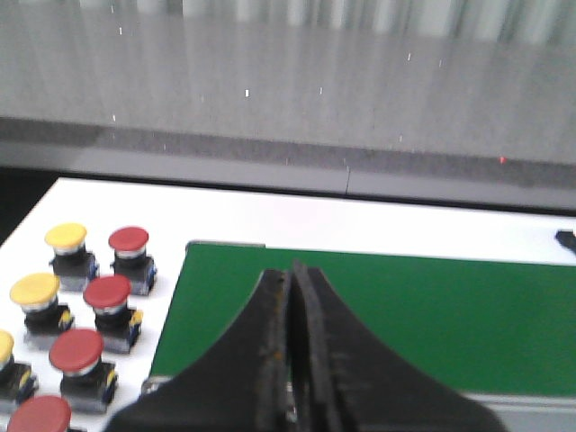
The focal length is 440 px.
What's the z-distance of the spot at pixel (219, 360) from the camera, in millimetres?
73 millimetres.
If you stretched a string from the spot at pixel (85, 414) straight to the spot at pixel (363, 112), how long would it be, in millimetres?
452 millimetres.
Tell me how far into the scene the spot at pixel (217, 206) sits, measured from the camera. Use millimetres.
614 millimetres.
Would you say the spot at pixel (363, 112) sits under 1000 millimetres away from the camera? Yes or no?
Yes.
